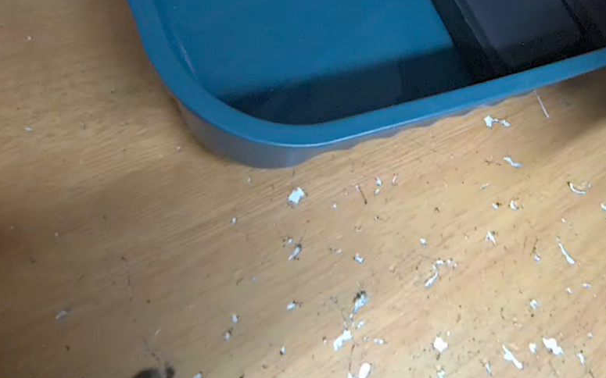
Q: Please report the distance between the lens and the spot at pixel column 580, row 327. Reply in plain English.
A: 263 millimeters from the camera.
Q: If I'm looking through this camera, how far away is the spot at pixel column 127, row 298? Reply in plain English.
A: Close to 227 millimeters.
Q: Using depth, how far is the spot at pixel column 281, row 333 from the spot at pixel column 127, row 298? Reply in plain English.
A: Somewhere around 60 millimeters.
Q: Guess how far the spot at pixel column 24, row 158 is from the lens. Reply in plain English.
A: Approximately 233 millimeters.
